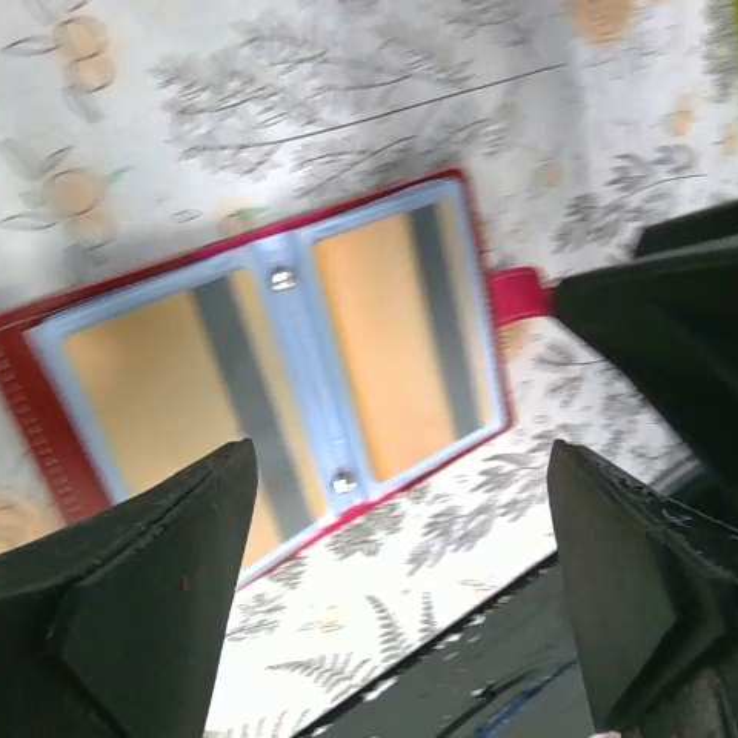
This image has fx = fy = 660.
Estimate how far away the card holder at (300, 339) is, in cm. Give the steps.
True span ≈ 9.9 cm
Opposite edges: (237, 241), (331, 527)
Span in pixels = √((331 − 237)² + (527 − 241)²) = 301 px
Depth = focal length × true span ÷ span in pixels = 660 × 9.9 ÷ 301 = 21.7 cm
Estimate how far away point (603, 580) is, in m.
0.107
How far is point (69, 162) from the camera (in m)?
0.164
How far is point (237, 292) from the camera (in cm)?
19.0
